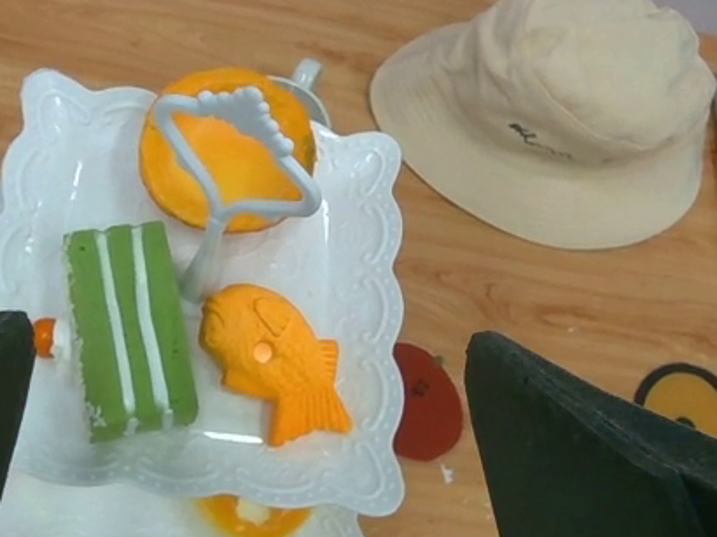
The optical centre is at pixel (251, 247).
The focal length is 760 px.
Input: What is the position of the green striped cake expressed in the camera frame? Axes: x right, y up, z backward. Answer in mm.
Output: (-41, -8, -238)
